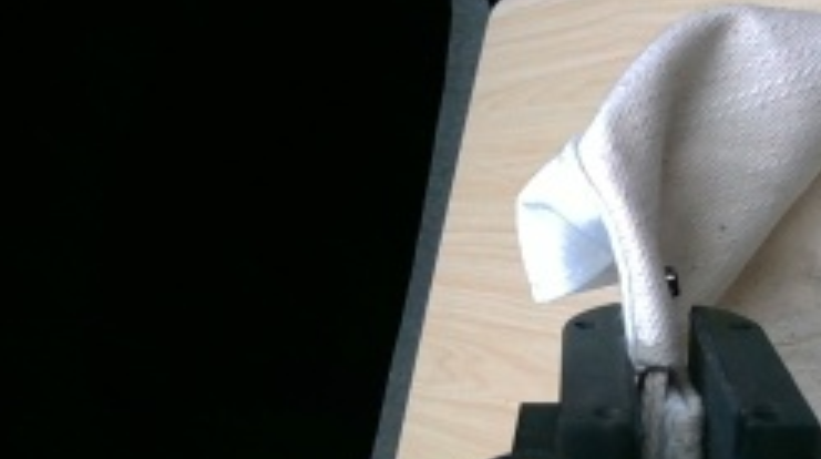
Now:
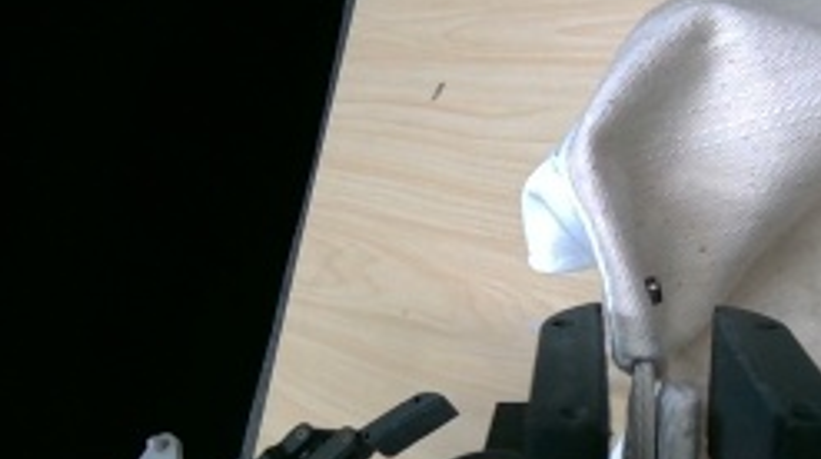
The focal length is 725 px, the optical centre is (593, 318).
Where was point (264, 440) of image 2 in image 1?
out of view
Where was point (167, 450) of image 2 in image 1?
moved
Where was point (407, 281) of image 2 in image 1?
[509, 375]
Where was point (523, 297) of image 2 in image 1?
hidden
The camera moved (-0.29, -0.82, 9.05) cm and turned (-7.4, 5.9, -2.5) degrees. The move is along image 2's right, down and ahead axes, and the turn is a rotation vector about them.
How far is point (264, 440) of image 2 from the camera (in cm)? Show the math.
Same point in image 1: out of view, so can't triangulate
Depth by eye ≈ 55.5 cm
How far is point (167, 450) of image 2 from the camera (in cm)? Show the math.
Same point in image 1: it moved, so can't triangulate
Depth by eye ≈ 27.0 cm
